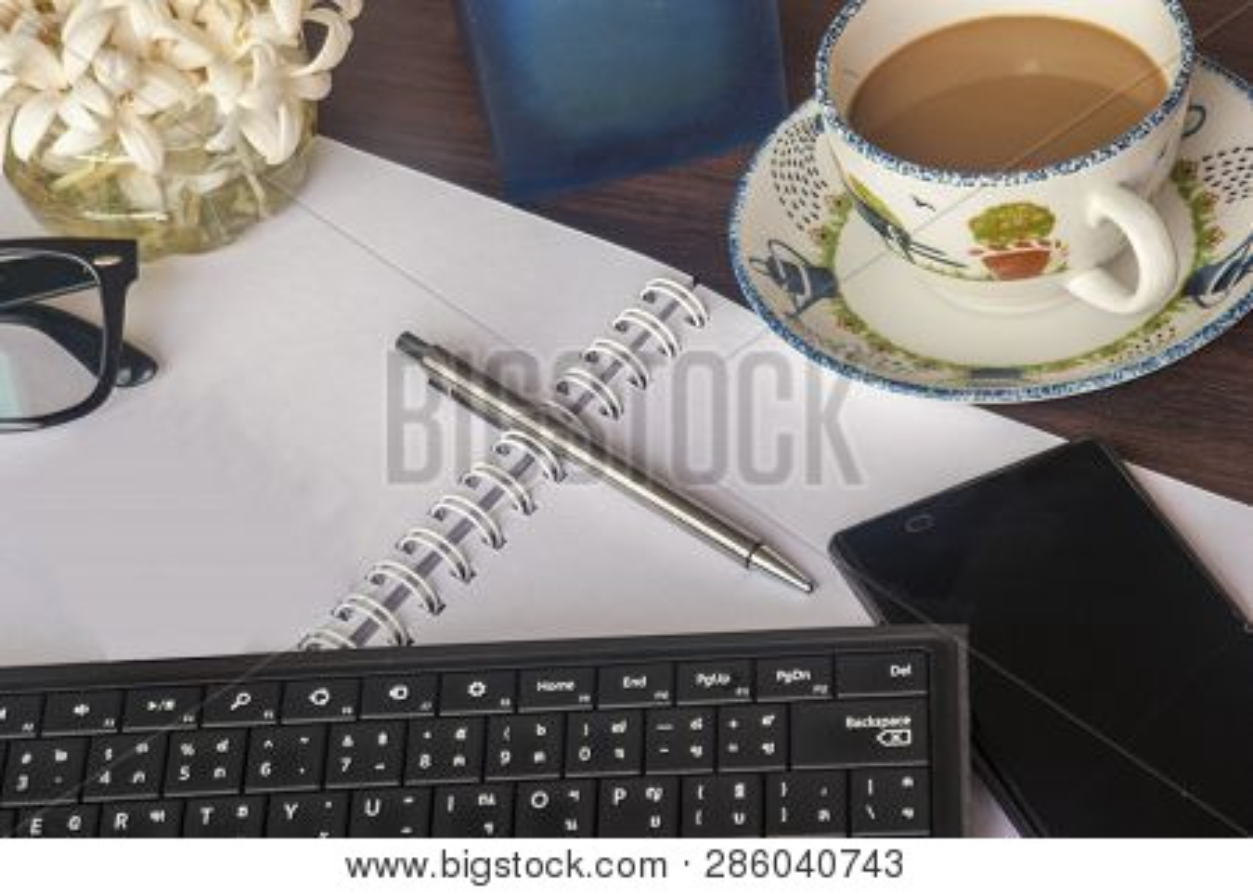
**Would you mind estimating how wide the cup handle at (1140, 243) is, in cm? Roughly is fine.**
around 3 cm

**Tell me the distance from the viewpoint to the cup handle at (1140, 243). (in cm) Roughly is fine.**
around 75 cm

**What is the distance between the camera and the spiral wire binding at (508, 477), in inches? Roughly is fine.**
around 31 in

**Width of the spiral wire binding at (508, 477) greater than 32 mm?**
no

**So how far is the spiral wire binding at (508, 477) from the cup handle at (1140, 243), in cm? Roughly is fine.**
around 18 cm

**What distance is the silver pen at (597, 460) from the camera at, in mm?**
around 787 mm

